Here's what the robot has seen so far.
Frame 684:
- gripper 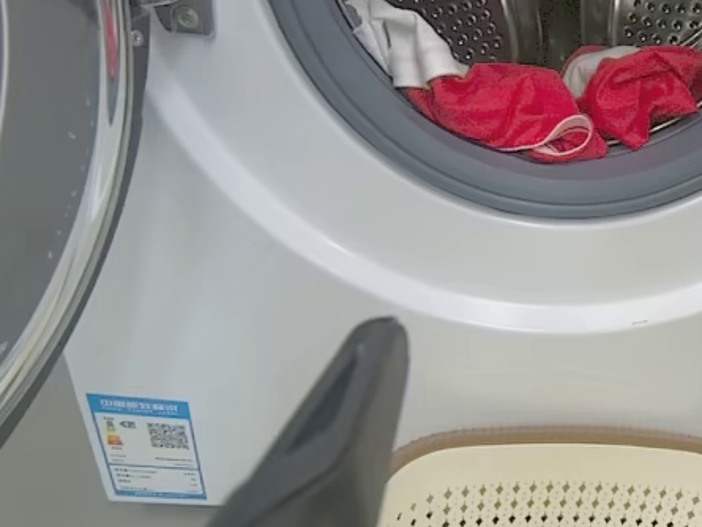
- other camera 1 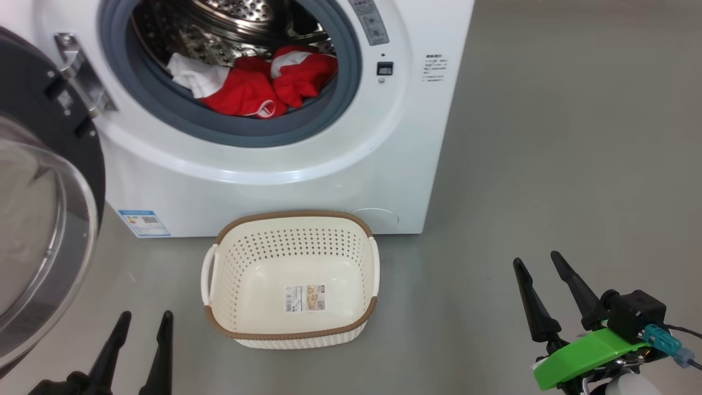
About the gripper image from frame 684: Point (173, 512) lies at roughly 0.655 meters from the camera.
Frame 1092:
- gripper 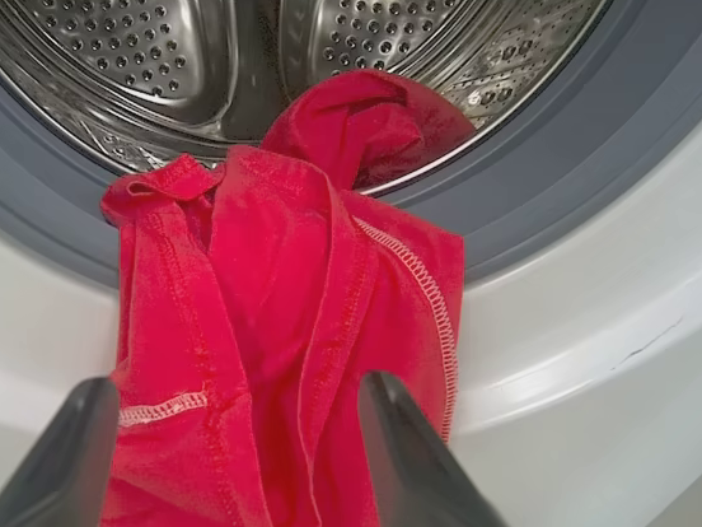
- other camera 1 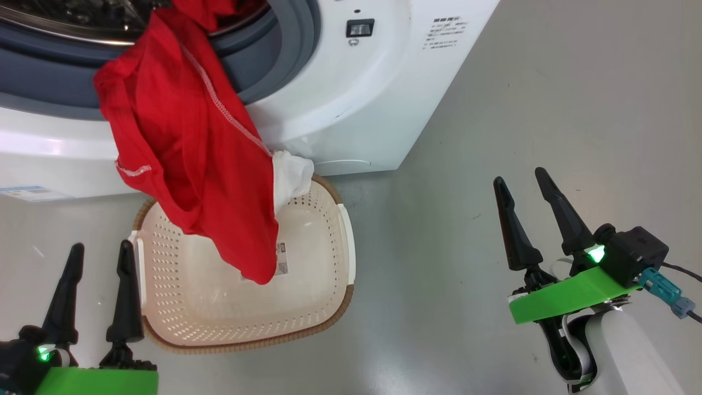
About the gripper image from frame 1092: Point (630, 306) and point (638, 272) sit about 0.017 meters from each other.
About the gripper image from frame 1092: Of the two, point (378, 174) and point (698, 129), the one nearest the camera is point (698, 129).
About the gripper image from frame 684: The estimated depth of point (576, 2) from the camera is 0.706 meters.
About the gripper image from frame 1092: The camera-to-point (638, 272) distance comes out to 0.286 meters.
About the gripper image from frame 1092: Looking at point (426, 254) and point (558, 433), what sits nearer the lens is point (426, 254).
